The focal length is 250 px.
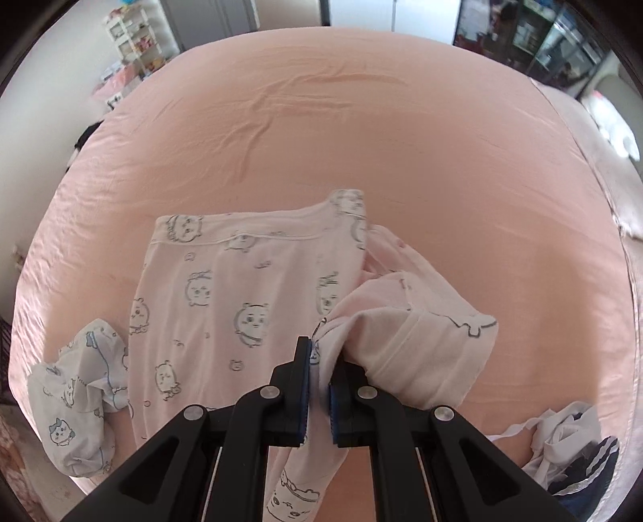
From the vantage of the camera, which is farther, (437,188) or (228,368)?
(437,188)

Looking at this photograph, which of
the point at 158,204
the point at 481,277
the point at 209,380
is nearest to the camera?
the point at 209,380

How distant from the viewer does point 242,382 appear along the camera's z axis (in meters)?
0.174

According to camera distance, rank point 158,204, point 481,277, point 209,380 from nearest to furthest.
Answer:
point 209,380 < point 481,277 < point 158,204

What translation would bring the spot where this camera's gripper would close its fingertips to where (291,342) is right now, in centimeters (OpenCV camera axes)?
(-2.3, 0.9, 5.0)

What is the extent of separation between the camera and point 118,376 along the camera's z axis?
0.184 metres

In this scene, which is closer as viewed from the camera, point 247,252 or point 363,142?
point 247,252

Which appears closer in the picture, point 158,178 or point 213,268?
point 213,268

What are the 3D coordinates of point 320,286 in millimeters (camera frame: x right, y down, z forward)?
(0, 4, 192)

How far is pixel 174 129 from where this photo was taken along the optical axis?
1.231 feet

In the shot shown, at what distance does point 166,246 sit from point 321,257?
0.530 feet

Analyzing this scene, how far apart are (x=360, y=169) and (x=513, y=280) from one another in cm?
23.3

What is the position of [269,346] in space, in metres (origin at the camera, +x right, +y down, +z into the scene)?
(-0.039, 0.049, 0.181)

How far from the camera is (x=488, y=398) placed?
193mm

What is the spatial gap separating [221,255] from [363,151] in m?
0.229

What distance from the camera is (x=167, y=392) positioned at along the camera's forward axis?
0.174 meters

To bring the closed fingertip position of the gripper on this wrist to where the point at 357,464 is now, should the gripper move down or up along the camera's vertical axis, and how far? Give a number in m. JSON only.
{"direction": "down", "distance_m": 0.127}

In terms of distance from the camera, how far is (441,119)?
1.070 ft

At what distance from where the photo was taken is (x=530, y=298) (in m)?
0.222

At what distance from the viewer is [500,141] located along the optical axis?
1.011ft

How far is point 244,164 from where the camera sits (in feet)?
1.020

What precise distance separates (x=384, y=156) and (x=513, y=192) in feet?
0.670

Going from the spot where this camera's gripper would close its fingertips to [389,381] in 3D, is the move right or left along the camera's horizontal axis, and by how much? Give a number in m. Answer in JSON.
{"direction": "right", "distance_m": 0.024}

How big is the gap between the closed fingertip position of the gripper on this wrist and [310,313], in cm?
5.8

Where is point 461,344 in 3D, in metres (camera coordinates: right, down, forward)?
(0.051, 0.023, 0.079)

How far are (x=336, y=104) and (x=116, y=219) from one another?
42.2 cm

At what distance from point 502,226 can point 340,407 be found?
0.312m
